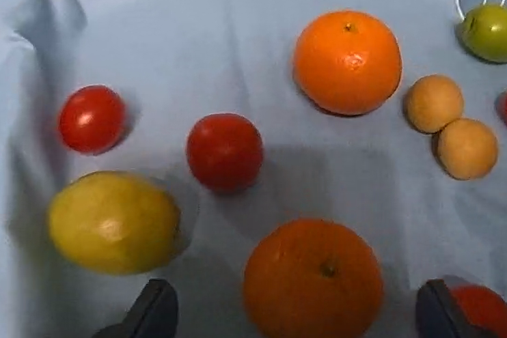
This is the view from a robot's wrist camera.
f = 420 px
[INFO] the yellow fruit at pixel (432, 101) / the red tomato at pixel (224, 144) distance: 8.9cm
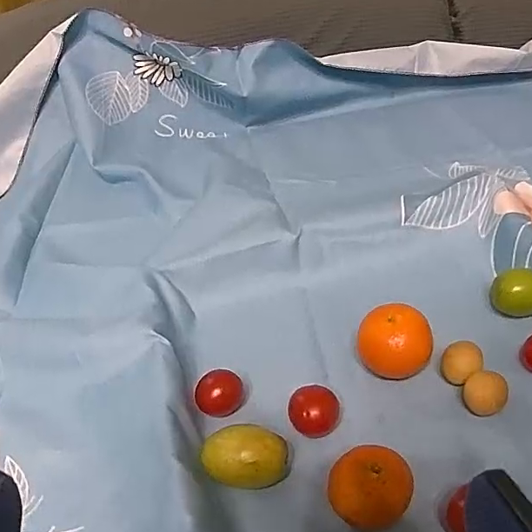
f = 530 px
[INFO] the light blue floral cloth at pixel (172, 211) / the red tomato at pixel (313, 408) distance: 25.5cm
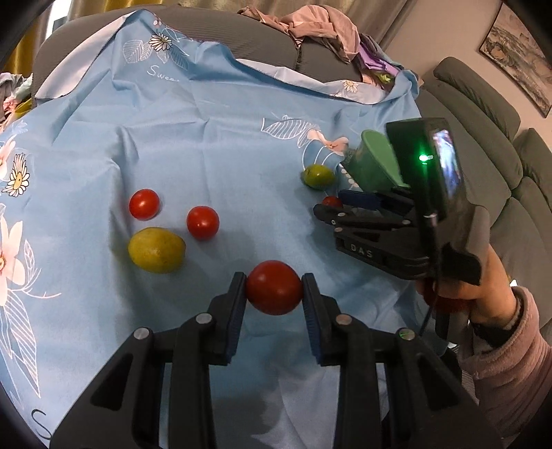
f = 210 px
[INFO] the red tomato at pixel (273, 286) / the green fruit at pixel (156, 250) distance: 8.4cm
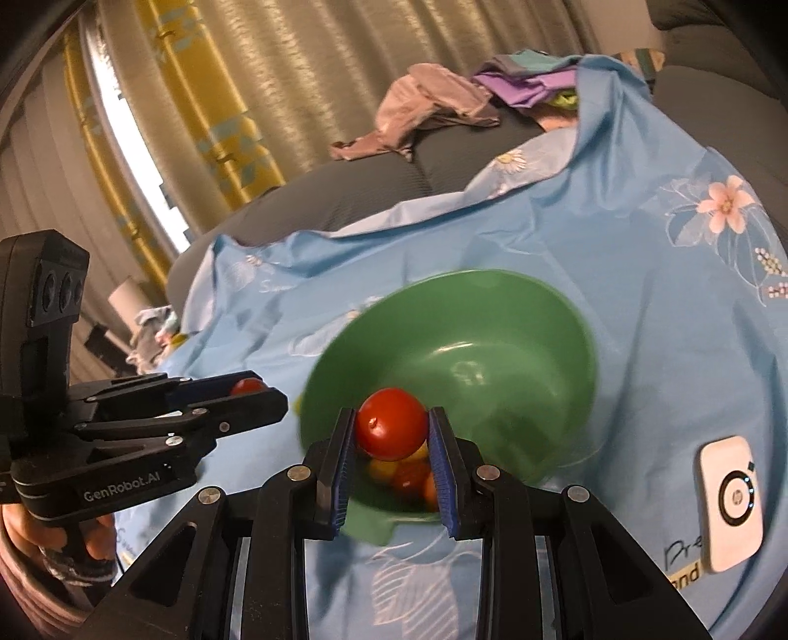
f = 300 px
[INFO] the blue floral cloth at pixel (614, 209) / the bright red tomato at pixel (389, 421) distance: 52.6cm
